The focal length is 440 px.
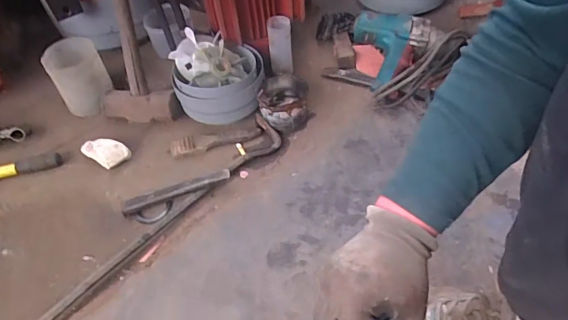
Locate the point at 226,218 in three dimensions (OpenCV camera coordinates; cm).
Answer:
(-10.3, 10.4, 77.9)

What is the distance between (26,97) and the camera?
1.05 m

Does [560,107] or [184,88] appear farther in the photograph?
[184,88]

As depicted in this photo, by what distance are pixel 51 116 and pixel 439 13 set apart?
984mm

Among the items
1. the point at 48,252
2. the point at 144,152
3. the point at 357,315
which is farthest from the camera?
the point at 144,152

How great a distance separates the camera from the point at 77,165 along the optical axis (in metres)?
0.89

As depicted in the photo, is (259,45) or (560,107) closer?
(560,107)

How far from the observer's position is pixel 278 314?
2.133 feet

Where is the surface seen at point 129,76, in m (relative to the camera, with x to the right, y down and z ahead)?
(-0.319, -0.171, 0.903)

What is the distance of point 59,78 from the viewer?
909 mm

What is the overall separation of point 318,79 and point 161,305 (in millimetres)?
591

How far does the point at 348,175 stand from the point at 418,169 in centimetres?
41.0

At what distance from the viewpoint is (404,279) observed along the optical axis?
1.232 feet

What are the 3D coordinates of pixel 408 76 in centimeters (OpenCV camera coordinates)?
(25.4, -17.0, 89.6)

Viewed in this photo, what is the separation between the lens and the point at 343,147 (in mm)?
864

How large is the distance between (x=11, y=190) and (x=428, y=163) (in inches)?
32.13

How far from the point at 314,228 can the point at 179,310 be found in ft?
0.83

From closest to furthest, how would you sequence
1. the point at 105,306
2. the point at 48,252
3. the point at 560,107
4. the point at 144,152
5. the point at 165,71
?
the point at 560,107 → the point at 105,306 → the point at 48,252 → the point at 144,152 → the point at 165,71

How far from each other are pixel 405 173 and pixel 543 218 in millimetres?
117

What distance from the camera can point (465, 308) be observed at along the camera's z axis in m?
0.55

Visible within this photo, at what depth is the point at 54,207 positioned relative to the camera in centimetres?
83.6

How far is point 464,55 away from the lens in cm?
42.6

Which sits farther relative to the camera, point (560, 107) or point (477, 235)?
point (477, 235)
